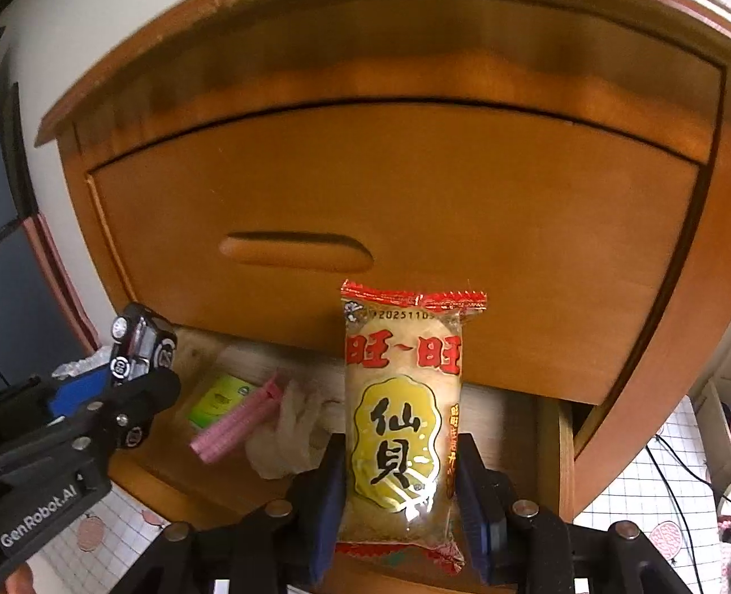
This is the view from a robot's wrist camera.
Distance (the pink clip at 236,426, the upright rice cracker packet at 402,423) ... 206 mm.
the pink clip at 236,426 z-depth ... 255 mm.
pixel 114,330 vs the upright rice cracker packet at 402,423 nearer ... The upright rice cracker packet at 402,423.
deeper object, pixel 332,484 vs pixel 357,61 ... Pixel 357,61.
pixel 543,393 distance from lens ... 175 mm.
